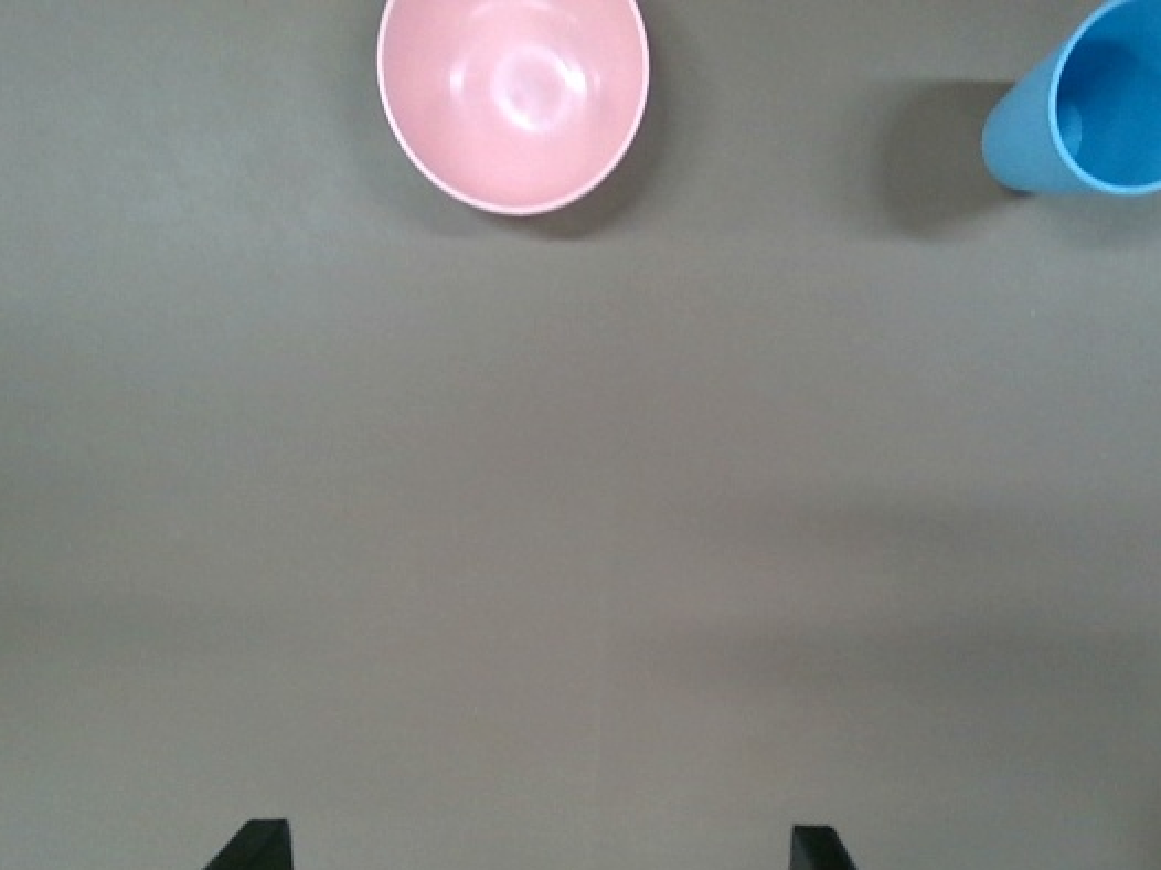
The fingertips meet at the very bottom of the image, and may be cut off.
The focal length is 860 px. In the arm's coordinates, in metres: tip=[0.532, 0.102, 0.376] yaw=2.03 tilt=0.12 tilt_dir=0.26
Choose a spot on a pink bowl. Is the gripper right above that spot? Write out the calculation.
Pink bowl: pixel (515, 98)
Going straight down, the gripper lands at: (596, 487)
Gap right in the image ~ -0.041 m
Gap up in the image ~ 0.219 m
Image right, in the arm's axes = (cos(yaw), sin(yaw)) = (cos(2.03), sin(2.03)) = (-0.443, 0.896)
Image up, in the arm's axes = (-sin(yaw), cos(yaw)) = (-0.896, -0.443)
Move = gap right * image right + gap up * image up = -0.041 * (-0.443, 0.896) + 0.219 * (-0.896, -0.443) = (-0.178, -0.134) m
Target = tip + move = (0.532, 0.102) + (-0.178, -0.134) = (0.354, -0.032) m
Distance to move = sqrt((-0.178)**2 + (-0.134)**2) = 0.223 m
Lined up (within 0.02 m)? 0.223 >= 0.02, so no
